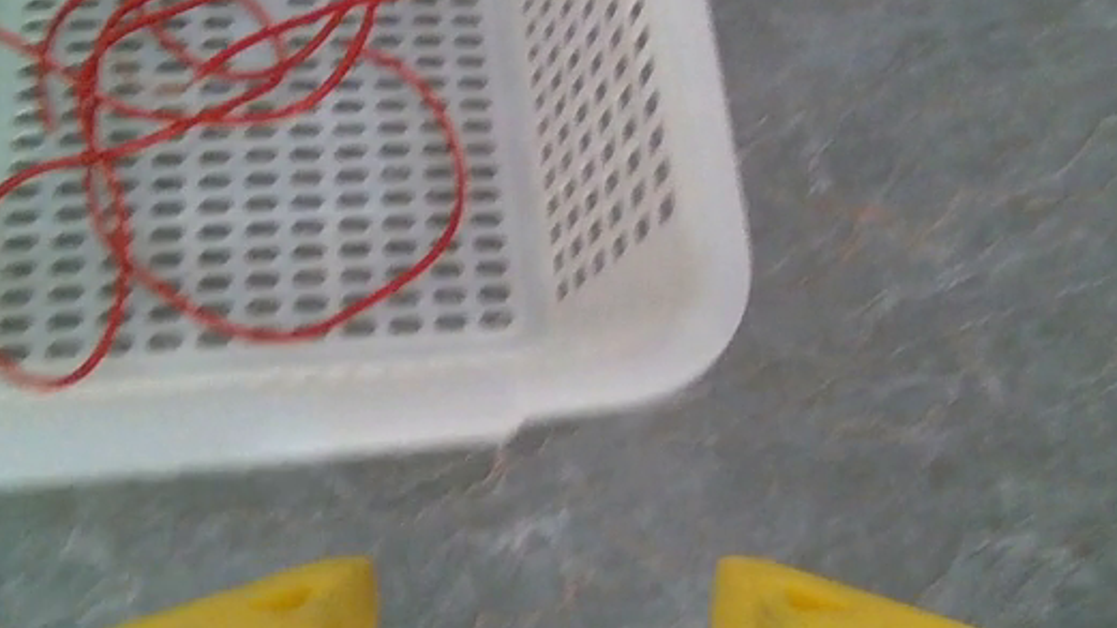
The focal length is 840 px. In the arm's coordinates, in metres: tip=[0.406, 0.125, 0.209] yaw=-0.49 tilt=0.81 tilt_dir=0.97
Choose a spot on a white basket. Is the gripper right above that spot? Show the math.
White basket: at (644, 204)
Where the gripper would land: (478, 589)
Offset right in the image ≈ 0.041 m
Offset up in the image ≈ 0.101 m
Image right, in the arm's axes = (cos(yaw), sin(yaw)) = (cos(-0.49), sin(-0.49)) = (0.882, -0.471)
Image up, in the arm's axes = (-sin(yaw), cos(yaw)) = (0.471, 0.882)
Move = offset right × image right + offset up × image up = 0.041 × (0.882, -0.471) + 0.101 × (0.471, 0.882) = (0.084, 0.070) m
Target = tip + move = (0.406, 0.125) + (0.084, 0.070) = (0.490, 0.195) m
Length of the move = √(0.084² + 0.070²) = 0.109 m
Lined up (within 0.02 m)? 0.109 ≥ 0.02, so no
